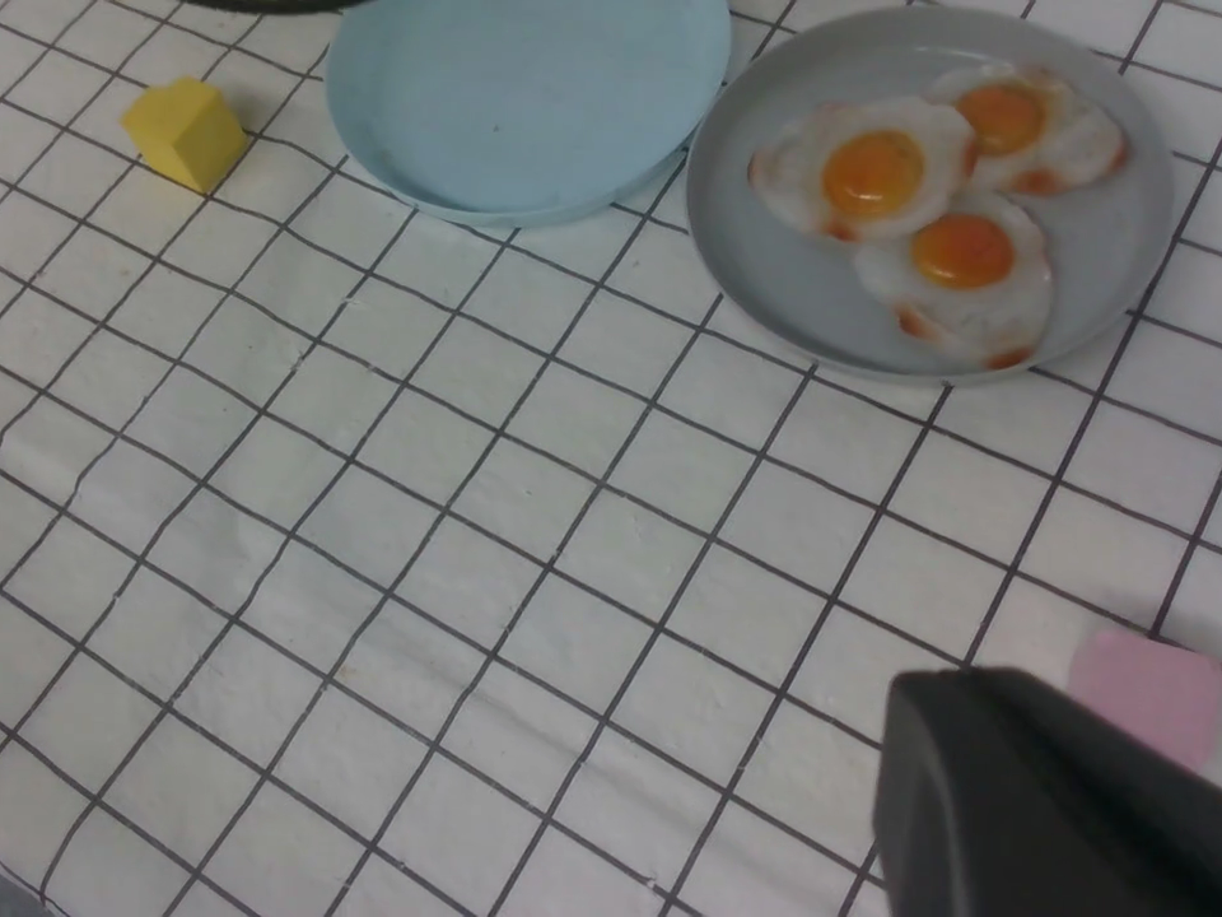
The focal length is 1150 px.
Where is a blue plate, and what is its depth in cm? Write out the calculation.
Location: (512, 103)
Edges: (331, 112), (703, 112)
Apparent span = 703 - 331 = 372 px
Real span ≈ 17.0 cm
Distance from the camera = focal length · real span / apparent span = 1150 · 17.0 / 372 = 52.6 cm
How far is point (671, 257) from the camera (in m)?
0.490
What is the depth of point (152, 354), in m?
0.515
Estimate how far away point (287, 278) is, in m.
0.521
